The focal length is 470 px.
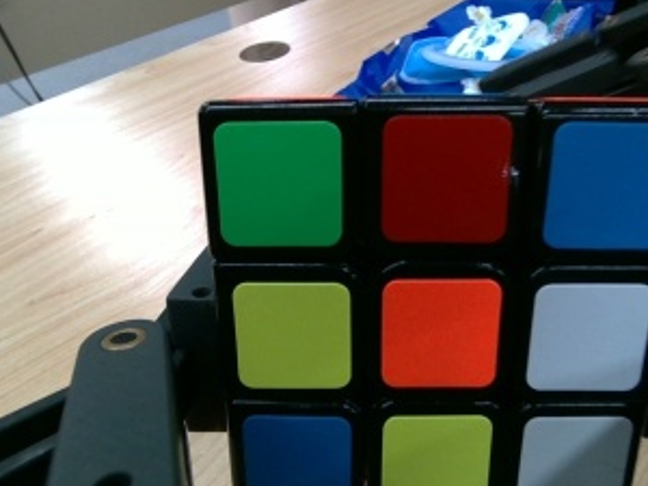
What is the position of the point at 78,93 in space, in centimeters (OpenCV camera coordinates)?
(-21.6, -13.2, 43.0)

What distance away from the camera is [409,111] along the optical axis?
0.198ft

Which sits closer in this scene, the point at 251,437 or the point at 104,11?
the point at 251,437

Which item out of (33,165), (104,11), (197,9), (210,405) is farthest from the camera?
(197,9)

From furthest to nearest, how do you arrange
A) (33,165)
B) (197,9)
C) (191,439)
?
(197,9), (33,165), (191,439)

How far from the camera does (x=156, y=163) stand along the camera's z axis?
0.330m

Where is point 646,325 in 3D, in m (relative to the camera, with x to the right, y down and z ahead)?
(0.046, 0.012, 0.063)

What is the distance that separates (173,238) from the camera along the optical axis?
26.8 cm

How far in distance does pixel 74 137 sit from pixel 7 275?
0.148m

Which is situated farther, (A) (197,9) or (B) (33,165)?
(A) (197,9)

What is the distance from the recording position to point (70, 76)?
1.470 metres

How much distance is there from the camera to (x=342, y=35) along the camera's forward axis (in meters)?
0.462

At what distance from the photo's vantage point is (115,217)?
290 mm

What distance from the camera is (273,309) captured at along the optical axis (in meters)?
0.069

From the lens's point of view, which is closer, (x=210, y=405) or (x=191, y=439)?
(x=210, y=405)

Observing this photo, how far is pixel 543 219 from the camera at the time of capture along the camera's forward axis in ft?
0.200

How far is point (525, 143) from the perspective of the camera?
0.059 m

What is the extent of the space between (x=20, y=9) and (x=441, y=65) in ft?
4.672

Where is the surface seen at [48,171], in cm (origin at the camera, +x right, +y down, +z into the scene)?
(-19.0, -5.0, 33.9)

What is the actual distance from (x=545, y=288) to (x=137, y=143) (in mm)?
343

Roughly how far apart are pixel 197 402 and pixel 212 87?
0.371m
